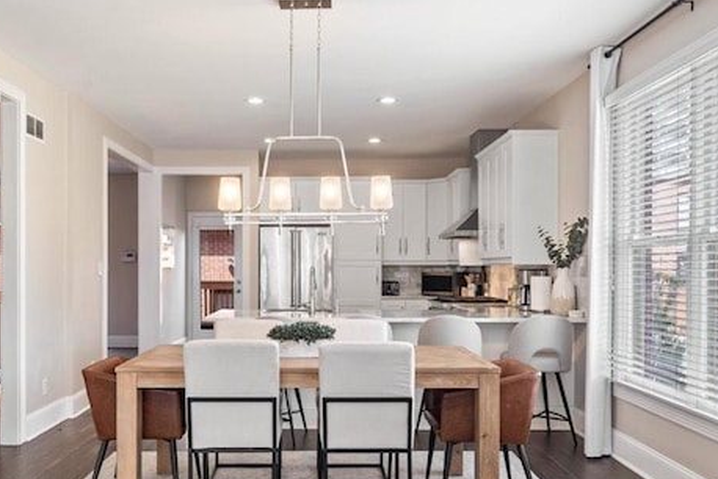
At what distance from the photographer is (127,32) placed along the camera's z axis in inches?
152

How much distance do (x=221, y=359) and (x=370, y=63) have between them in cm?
256

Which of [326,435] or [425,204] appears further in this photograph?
[425,204]

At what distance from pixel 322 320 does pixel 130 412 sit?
5.84 ft

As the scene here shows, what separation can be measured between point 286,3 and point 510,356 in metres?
2.78

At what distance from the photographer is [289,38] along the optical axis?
13.3 ft

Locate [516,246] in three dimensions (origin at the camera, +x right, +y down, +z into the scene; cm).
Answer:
(129, 6, 554)

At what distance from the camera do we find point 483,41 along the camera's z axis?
167 inches

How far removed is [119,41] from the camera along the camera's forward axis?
13.1 ft

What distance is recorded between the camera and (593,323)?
4.39 m

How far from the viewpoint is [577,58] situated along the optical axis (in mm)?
4639

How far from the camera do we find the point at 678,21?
12.2ft

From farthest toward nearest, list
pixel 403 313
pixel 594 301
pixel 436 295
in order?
pixel 436 295 → pixel 403 313 → pixel 594 301

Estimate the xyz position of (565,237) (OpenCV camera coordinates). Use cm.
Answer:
(163, -2, 538)

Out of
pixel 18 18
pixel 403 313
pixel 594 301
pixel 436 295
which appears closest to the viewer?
pixel 18 18

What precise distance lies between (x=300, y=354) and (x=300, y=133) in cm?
397

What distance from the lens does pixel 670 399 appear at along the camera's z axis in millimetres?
3647

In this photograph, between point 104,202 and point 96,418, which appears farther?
point 104,202

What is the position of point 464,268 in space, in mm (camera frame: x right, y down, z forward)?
(1324, 370, 8412)

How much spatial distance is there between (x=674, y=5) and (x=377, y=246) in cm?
496

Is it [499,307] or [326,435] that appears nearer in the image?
[326,435]

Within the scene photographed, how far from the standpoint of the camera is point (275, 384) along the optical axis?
2.97 meters

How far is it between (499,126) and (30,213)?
4.53m
